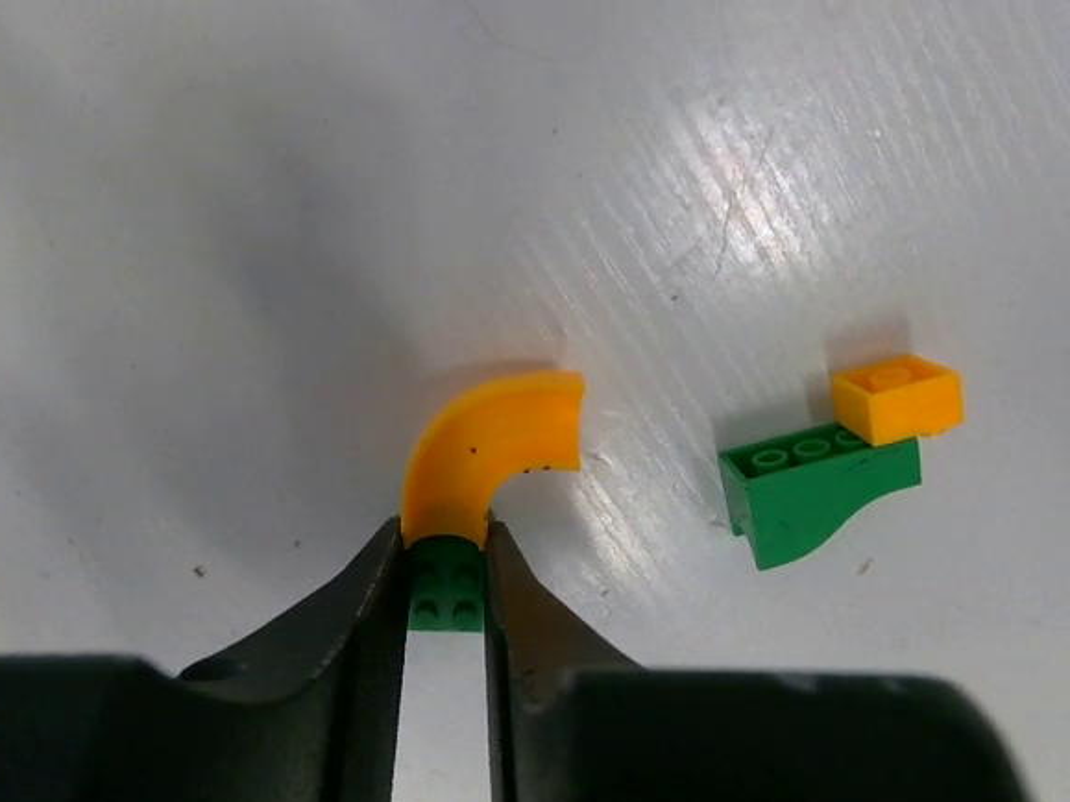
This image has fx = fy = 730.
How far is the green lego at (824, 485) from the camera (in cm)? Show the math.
True span ≈ 2.0 cm
Edges: (810, 429), (836, 529)
Apparent span = √((836 − 810)² + (529 − 429)²) = 103 px
Distance = focal length × true span / apparent span = 730 × 2.0 / 103 = 14.2 cm
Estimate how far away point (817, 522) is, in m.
0.134
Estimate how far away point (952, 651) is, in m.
0.161
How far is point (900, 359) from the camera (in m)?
0.136
